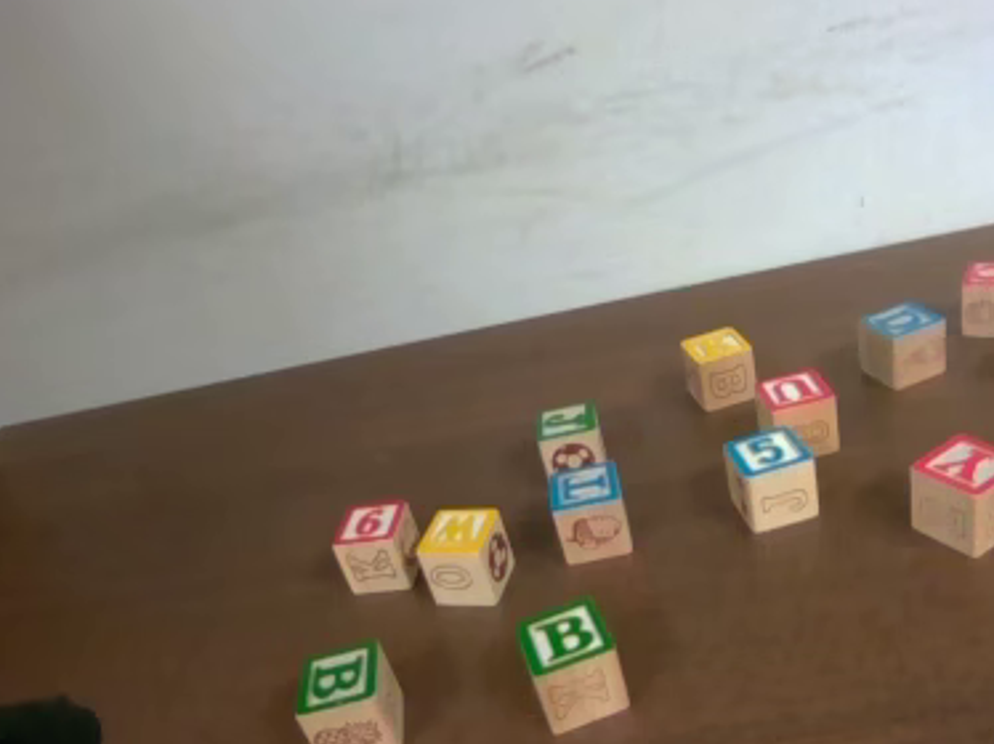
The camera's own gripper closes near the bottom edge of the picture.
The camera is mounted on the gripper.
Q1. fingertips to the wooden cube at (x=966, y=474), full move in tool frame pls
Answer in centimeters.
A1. Go 16.8 cm right, 8.5 cm down and 21.4 cm forward.

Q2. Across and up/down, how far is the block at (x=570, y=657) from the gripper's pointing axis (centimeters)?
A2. The sideways and vertical offset from the gripper's axis to the block at (x=570, y=657) is 1.6 cm right and 12.6 cm down.

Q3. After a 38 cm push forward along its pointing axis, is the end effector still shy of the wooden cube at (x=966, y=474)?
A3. no

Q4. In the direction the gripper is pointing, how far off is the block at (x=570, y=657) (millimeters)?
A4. 160 mm more.

